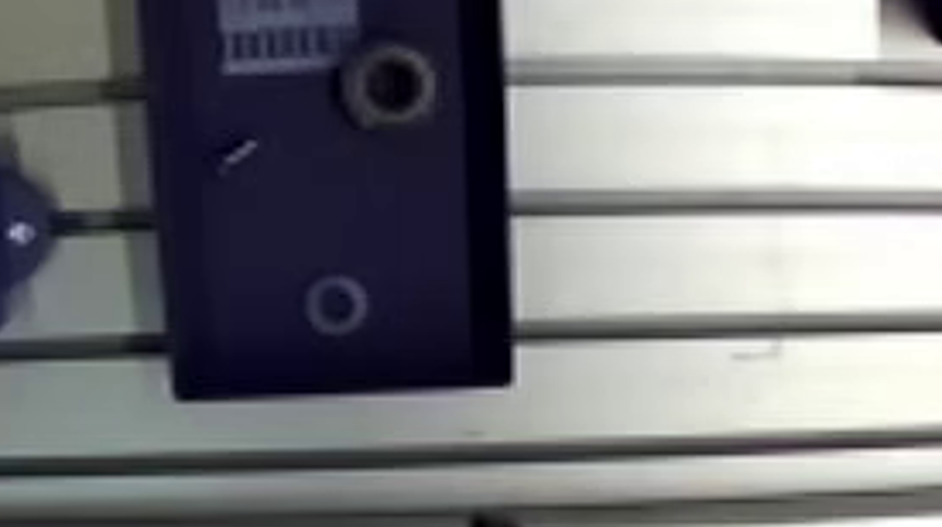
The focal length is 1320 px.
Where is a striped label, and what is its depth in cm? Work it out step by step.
Position in the image: (286, 11)
Edges: (221, 27), (358, 19)
Apparent size = √((358 - 221)² + (27 - 19)²) = 137 px
Physical size ≈ 4.9 cm
Distance from the camera = focal length × physical size / apparent size = 1320 × 4.9 / 137 = 47.2 cm
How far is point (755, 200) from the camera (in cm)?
49.1
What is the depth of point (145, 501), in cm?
53.1
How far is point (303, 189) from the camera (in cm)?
48.0
